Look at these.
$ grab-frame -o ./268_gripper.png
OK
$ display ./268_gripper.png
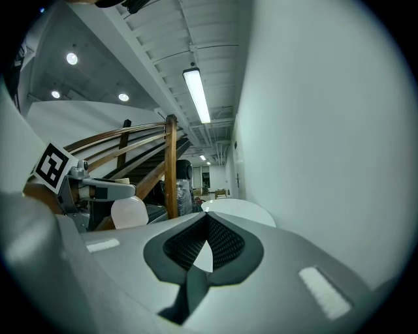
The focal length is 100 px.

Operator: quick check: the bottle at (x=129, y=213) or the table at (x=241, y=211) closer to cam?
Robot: the bottle
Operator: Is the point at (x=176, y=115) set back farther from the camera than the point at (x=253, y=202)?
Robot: yes
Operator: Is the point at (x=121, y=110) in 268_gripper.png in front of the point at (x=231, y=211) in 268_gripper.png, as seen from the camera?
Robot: no
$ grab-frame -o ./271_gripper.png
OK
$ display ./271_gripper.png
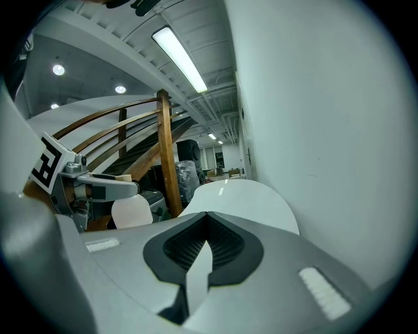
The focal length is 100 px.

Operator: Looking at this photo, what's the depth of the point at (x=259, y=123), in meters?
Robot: 0.71 meters
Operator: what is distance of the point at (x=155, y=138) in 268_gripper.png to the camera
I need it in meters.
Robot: 1.22 meters
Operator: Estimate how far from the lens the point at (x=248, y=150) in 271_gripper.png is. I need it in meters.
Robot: 1.86 meters
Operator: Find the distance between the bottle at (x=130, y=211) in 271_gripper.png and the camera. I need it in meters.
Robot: 0.13 meters
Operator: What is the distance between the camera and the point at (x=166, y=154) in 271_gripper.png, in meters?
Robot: 1.33 meters
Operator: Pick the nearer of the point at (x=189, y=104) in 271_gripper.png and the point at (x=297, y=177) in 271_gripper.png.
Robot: the point at (x=297, y=177) in 271_gripper.png
